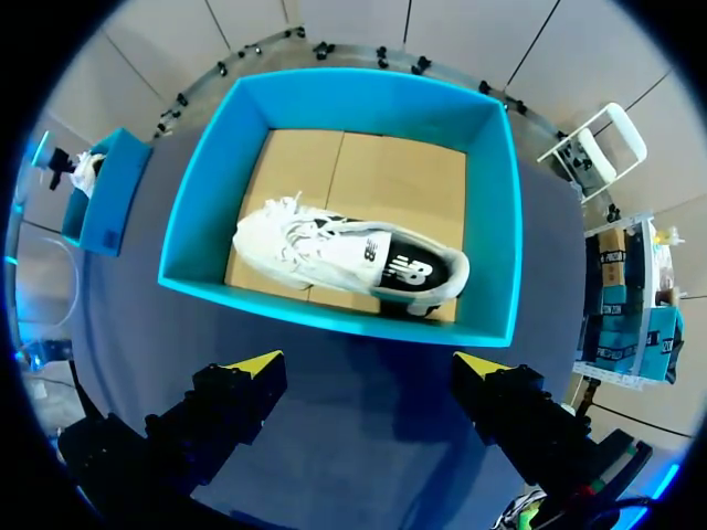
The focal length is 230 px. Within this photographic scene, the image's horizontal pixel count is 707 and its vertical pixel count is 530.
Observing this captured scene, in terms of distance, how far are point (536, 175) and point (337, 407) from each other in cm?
55.5

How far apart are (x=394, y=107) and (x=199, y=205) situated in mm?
296

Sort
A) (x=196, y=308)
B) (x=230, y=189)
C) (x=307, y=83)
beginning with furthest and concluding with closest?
1. (x=196, y=308)
2. (x=230, y=189)
3. (x=307, y=83)

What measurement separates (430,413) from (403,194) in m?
0.339

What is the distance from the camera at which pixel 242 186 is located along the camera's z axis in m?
0.317

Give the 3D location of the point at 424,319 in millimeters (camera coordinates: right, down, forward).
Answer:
(75, 65, 306)

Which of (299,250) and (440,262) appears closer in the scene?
(299,250)

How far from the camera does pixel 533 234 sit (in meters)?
0.337

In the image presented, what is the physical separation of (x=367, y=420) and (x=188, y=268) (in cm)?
32.8

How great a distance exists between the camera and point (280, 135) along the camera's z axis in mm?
339

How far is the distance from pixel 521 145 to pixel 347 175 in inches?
64.56

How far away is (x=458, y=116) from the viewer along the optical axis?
260 millimetres

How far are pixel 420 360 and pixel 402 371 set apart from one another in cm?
3.0

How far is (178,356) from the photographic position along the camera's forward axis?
0.304 meters

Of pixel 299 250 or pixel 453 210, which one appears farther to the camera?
pixel 453 210

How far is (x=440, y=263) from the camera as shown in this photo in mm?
272

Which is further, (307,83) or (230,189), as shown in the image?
(230,189)

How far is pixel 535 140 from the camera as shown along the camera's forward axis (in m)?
1.249

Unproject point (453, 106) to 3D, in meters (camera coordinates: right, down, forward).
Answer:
(0.115, -0.225, 0.244)

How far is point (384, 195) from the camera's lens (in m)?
0.333

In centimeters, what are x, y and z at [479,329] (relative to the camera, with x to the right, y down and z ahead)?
(12.5, 6.5, 23.6)

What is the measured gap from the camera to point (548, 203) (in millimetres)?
345

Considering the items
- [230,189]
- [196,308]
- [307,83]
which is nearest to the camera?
[307,83]
